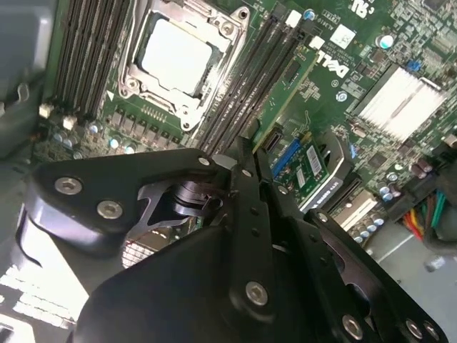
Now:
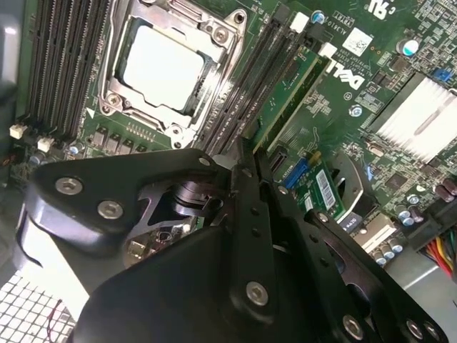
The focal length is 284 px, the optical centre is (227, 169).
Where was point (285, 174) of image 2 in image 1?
[281, 153]
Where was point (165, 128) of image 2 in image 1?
[176, 110]
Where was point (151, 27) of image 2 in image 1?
[168, 20]
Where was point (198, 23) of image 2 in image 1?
[208, 18]
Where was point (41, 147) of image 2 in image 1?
[66, 125]
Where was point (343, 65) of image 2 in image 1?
[330, 56]
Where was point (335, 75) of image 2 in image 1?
[324, 65]
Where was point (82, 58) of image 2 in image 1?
[106, 46]
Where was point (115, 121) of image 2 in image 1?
[131, 103]
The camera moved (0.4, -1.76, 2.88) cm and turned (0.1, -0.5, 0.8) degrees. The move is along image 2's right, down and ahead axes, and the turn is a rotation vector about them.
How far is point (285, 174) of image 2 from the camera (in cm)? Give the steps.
In image 1: (281, 153)
Lens distortion: small
Corrected for the turn = (281, 153) rotated by (-0.1, 0.5, -0.8) degrees = (283, 153)
Shift in y = 153 − 174 = -21 px
Pixels from centre = 153 − 169 = -16 px
Depth = (focal length × move down − pixels from centre × move ahead) ÷ shift = (284 × (-1.76) − (-16) × 2.88) ÷ (-21) = (-499.84 − (-46.08)) ÷ (-21) = -453.76 ÷ (-21) = 21.6 cm
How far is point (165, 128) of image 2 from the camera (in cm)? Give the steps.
In image 1: (176, 110)
Lens distortion: small
Corrected for the turn = (176, 110) rotated by (-0.1, 0.5, -0.8) degrees = (178, 111)
Shift in y = 111 − 128 = -17 px
Pixels from centre = 111 − 169 = -58 px
Depth = (focal length × move down − pixels from centre × move ahead) ÷ shift = (284 × (-1.76) − (-58) × 2.88) ÷ (-17) = (-499.84 − (-167.04)) ÷ (-17) = -332.8 ÷ (-17) = 19.6 cm
